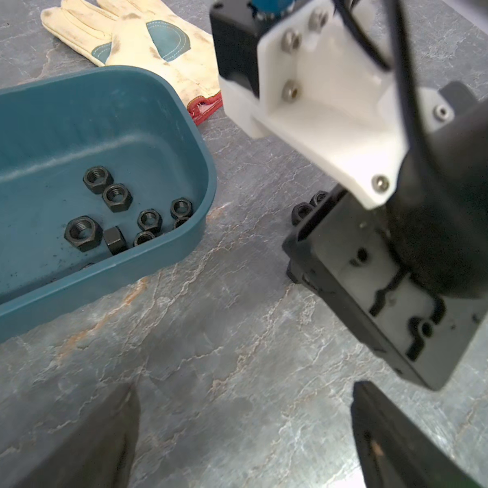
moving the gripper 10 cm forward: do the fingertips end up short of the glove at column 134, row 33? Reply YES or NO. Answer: YES
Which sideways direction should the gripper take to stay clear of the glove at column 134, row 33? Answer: right
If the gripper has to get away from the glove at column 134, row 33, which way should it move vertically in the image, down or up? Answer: down
